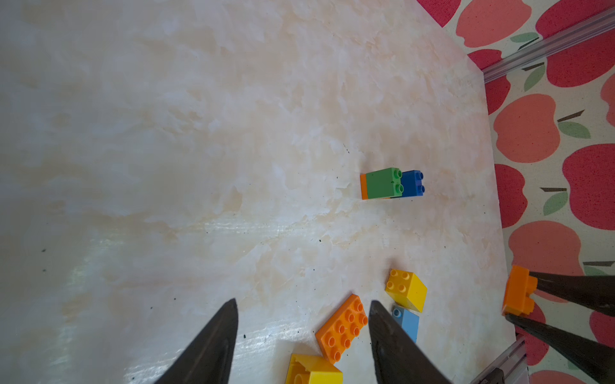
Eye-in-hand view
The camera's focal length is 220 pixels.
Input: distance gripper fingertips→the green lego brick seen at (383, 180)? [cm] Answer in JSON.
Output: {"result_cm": 19.8}
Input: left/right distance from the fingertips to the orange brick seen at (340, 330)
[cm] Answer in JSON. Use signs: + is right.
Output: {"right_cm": 3.9}
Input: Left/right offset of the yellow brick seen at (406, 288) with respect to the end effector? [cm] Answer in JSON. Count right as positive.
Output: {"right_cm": 13.0}
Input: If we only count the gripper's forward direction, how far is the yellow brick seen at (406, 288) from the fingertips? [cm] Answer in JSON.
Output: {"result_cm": 12.4}
